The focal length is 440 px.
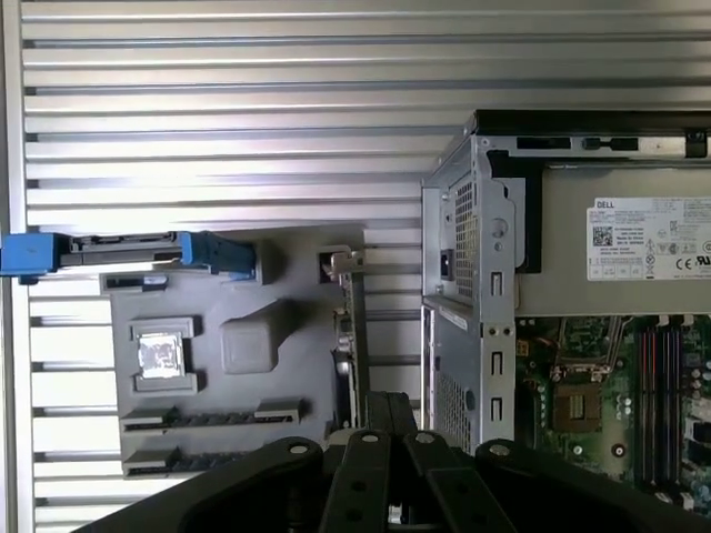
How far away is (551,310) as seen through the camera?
0.733ft

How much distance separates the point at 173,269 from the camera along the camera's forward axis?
0.235 metres

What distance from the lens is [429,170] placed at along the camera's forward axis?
37.6 cm

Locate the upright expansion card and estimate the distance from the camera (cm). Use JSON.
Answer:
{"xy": [347, 345], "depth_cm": 30.8}

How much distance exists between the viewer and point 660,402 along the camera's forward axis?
0.365m

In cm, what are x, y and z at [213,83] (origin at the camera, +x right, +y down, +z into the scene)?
(-12.2, -16.1, 37.4)

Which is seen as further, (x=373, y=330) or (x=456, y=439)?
(x=373, y=330)

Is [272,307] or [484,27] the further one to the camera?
[484,27]

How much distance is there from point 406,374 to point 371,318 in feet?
0.189

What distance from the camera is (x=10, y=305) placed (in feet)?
1.251

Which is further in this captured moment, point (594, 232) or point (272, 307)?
point (272, 307)

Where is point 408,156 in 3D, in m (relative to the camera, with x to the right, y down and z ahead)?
(0.045, -0.099, 0.376)

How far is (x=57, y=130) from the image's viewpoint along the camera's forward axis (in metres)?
0.375

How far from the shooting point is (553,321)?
0.362m

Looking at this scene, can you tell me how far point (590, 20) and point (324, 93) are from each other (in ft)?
0.774

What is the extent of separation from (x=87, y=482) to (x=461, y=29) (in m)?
0.512

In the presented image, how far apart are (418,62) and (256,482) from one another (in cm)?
36.6

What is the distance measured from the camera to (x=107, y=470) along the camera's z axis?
0.382 meters
